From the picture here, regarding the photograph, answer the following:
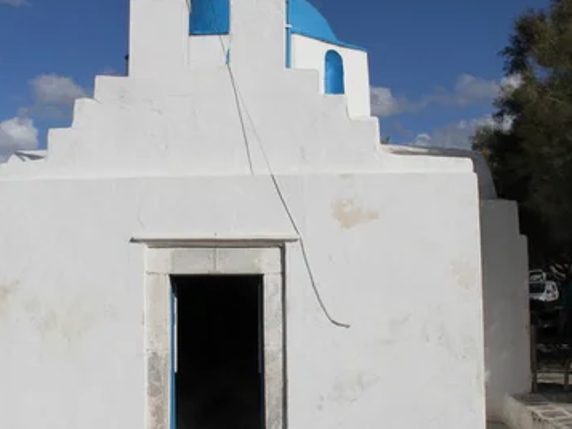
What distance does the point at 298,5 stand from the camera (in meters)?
12.6

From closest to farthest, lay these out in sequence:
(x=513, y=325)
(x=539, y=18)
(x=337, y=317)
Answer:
(x=337, y=317)
(x=513, y=325)
(x=539, y=18)

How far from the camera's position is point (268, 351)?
723cm

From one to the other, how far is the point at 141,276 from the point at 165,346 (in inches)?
26.1

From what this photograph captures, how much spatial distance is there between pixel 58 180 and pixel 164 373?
6.51ft

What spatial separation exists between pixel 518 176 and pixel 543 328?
34.5 ft

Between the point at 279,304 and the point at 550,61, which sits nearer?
the point at 279,304

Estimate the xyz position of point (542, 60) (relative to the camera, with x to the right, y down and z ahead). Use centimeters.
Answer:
(330, -199, 1072)

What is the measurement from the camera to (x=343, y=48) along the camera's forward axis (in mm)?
12701

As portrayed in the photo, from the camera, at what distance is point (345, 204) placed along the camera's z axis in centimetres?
727

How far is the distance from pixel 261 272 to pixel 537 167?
5.75 meters

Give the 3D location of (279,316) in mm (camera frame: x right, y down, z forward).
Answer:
(-59, 891, 7239)

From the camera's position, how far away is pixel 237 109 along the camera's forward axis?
7.44m

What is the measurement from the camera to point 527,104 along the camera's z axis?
11.2m

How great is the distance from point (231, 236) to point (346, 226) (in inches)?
40.0

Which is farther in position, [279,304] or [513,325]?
[513,325]

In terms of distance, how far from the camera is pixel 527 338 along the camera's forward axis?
10327 mm

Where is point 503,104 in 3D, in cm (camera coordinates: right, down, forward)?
(439, -222, 1680)

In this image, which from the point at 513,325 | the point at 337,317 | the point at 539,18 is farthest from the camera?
the point at 539,18

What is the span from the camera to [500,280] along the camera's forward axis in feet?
33.4

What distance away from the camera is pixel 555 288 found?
41671 mm

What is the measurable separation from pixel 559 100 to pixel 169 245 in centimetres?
561
